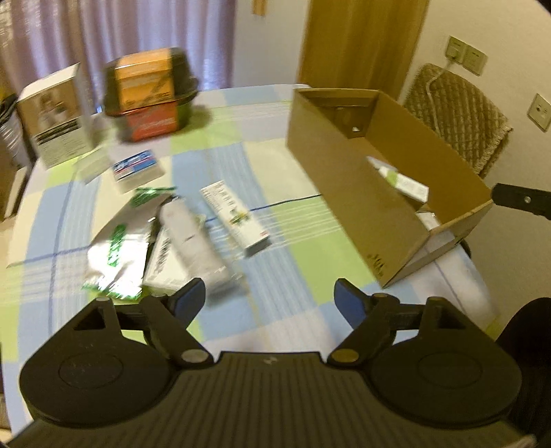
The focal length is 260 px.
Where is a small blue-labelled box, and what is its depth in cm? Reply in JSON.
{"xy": [138, 169], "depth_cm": 38.5}
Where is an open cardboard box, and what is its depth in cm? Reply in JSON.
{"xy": [358, 193], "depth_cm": 32.4}
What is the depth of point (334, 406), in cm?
4.3
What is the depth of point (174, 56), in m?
0.379
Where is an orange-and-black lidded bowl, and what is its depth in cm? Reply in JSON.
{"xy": [148, 93], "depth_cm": 39.4}
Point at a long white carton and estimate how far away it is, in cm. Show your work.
Pixel: (238, 217)
Endpoints: (223, 225), (247, 208)
Size in the image = √((247 − 223)² + (225 − 208)²) = 29 px
True size ≈ 4.2 cm
Depth = focal length × true size / size in the image = 260 × 4.2 / 29 = 37.7 cm
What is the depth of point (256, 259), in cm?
34.0
